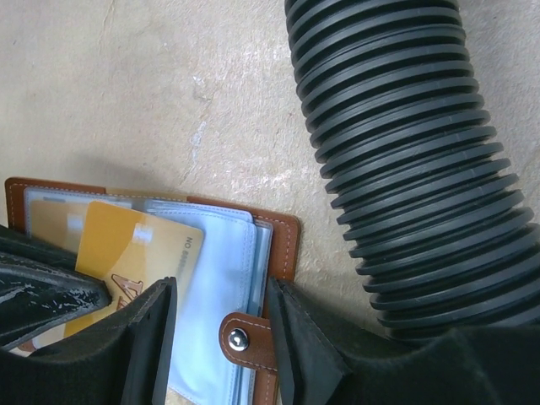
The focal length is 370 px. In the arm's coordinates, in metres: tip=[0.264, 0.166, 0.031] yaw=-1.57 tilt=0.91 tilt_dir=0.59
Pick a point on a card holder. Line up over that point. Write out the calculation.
Card holder: at (256, 359)
Spot straight below the gripper: (237, 267)
Offset right in the picture ≈ 0.010 m
Offset up in the picture ≈ -0.038 m
Picture right, in the arm's axes = (cos(yaw), sin(yaw)) = (cos(-1.57), sin(-1.57)) = (0.001, -1.000)
Picture up, in the arm's axes = (-sin(yaw), cos(yaw)) = (1.000, 0.001)
Move = offset right × picture right + offset up × picture up = 0.010 × (0.001, -1.000) + (-0.038) × (1.000, 0.001) = (-0.038, -0.010) m
Target = tip + move = (0.264, 0.166) + (-0.038, -0.010) = (0.226, 0.156) m
Distance to move = √((-0.038)² + (-0.010)²) = 0.039 m
Lined up already (within 0.02 m)? 0.039 ≥ 0.02, so no
